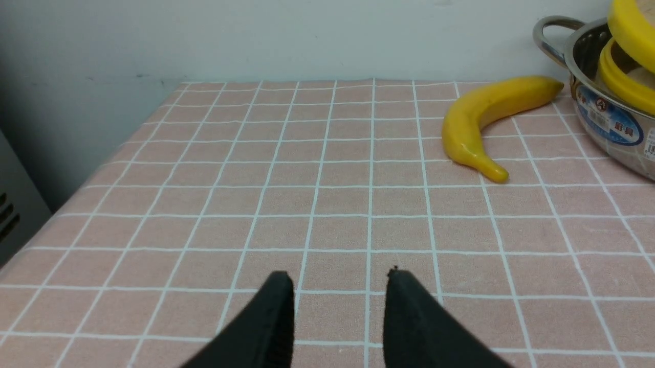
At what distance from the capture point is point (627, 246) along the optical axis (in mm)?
311

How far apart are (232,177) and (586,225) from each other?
0.915ft

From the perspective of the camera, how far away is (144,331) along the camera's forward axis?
10.94 inches

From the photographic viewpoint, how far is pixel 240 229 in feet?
1.137

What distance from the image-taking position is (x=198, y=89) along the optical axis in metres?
0.550

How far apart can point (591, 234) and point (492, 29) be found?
269 mm

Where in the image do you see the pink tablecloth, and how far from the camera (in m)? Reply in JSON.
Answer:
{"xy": [287, 194], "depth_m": 0.379}

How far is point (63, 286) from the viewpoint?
309mm

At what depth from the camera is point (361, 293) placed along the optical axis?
291 mm

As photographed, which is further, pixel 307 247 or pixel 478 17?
pixel 478 17

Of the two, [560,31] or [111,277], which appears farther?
[560,31]

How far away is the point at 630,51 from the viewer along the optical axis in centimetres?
33.6

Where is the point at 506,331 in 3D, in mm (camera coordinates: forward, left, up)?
(263, -100, -80)

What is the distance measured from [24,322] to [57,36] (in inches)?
15.65

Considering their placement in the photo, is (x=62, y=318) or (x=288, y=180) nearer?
(x=62, y=318)

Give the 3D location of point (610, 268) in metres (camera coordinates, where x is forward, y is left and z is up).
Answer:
(0.296, -0.179, -0.050)

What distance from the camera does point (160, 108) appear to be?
0.513 m

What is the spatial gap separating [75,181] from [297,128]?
1.399 ft
